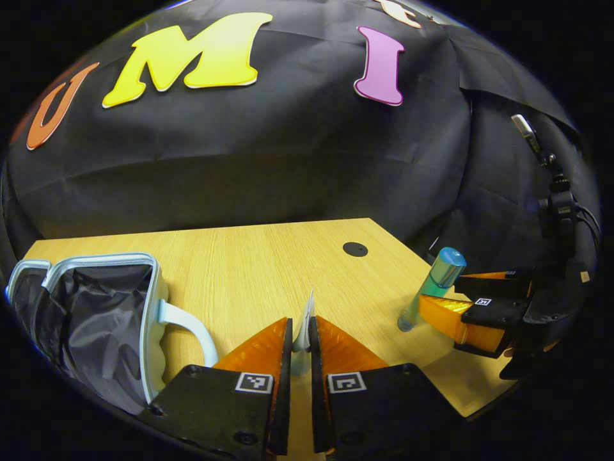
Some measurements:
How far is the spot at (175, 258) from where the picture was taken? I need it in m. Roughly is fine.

0.31 m.

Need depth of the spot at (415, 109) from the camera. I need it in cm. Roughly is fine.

39 cm.

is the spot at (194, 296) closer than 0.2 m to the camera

No.

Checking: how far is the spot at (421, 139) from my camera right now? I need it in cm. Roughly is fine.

44 cm.

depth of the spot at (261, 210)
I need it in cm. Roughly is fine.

43 cm.

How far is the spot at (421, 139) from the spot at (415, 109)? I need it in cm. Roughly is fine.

10 cm.

